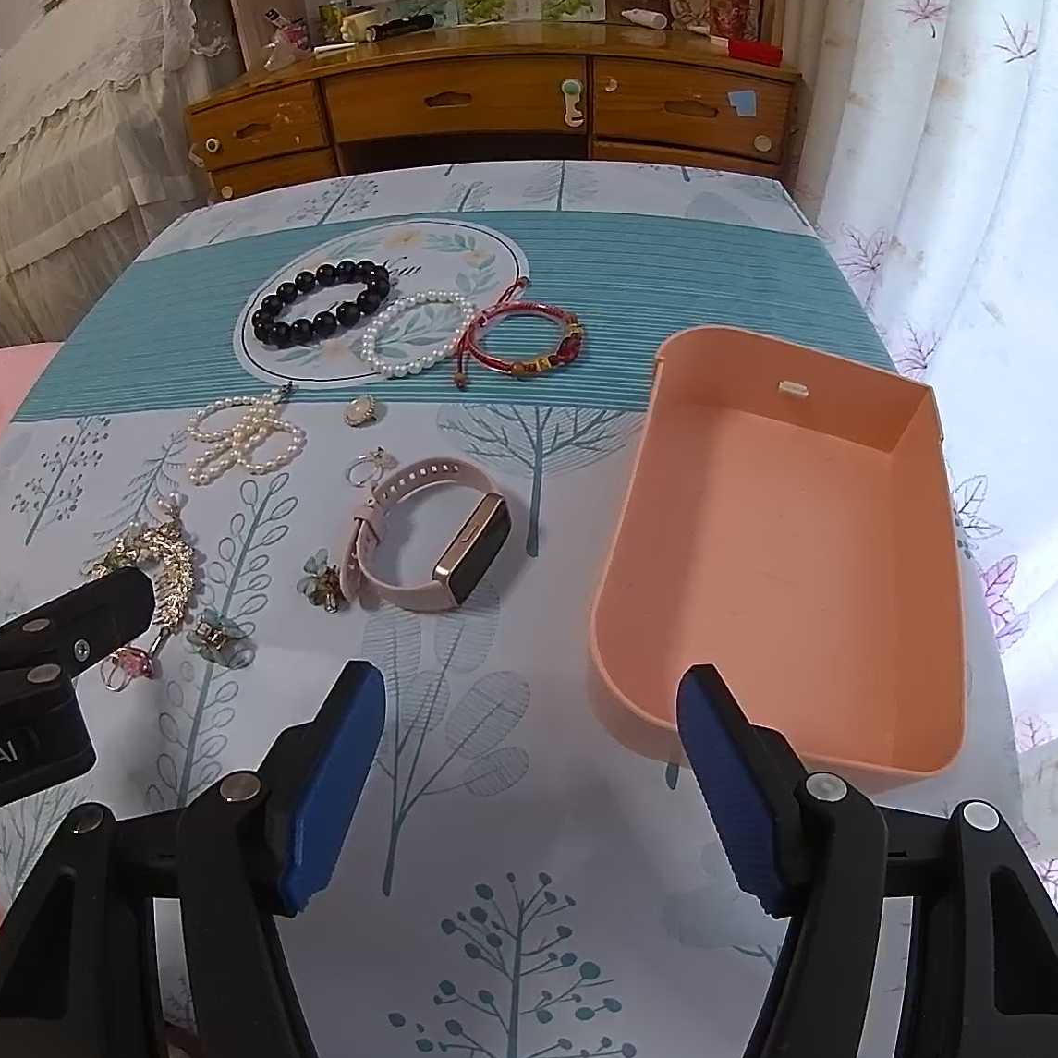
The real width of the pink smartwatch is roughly 6 centimetres.
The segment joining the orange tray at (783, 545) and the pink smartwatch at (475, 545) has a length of 13 centimetres.
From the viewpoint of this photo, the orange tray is 22 centimetres away.
